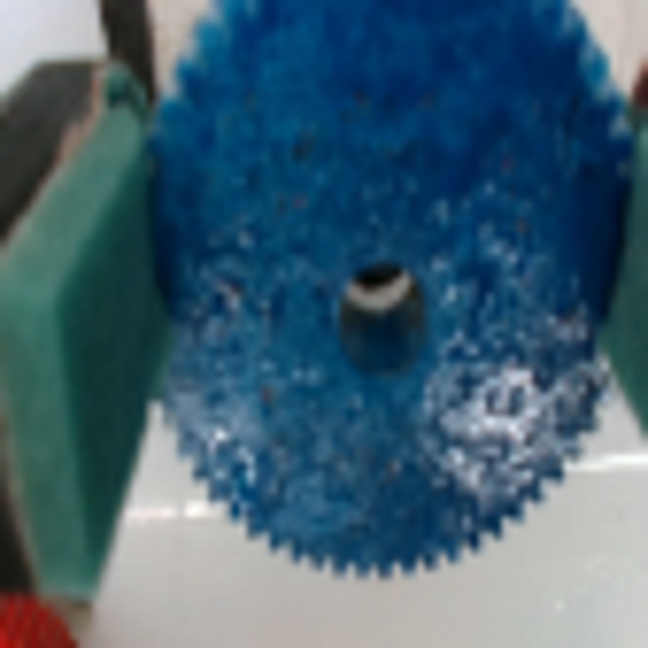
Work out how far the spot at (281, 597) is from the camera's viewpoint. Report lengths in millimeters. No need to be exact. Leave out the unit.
411
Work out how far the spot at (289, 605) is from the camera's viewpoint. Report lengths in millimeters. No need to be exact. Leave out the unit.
412
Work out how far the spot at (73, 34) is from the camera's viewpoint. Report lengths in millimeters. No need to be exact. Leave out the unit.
352
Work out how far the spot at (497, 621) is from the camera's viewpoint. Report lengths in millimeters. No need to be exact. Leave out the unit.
414
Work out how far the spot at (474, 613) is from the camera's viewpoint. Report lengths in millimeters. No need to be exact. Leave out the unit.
412
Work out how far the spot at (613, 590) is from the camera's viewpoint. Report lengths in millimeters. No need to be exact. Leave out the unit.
408
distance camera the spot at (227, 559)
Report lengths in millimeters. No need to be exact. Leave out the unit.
407
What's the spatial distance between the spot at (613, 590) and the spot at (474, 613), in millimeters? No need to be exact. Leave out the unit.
114
